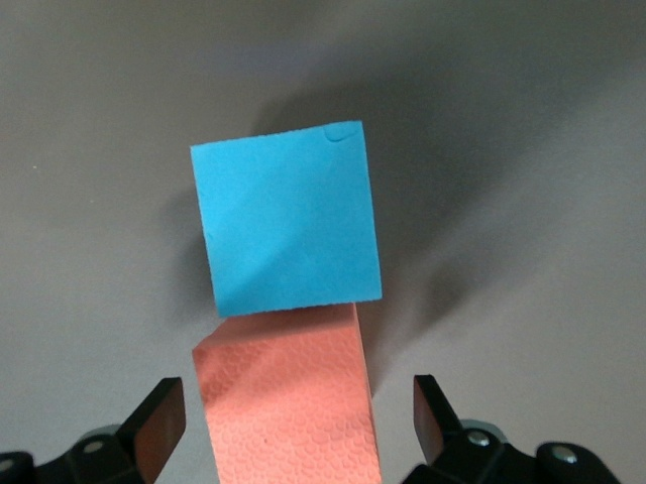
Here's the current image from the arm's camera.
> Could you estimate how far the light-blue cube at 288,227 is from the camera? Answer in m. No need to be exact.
0.13 m
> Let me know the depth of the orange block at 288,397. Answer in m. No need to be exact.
0.14 m
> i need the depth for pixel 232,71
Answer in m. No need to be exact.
0.18 m
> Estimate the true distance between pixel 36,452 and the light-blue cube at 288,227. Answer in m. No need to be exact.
0.20 m
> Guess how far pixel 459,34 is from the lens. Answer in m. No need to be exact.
0.18 m
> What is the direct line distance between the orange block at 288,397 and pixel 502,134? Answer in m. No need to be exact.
0.15 m
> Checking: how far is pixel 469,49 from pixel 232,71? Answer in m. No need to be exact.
0.11 m
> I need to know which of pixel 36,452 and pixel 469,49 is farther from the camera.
pixel 36,452
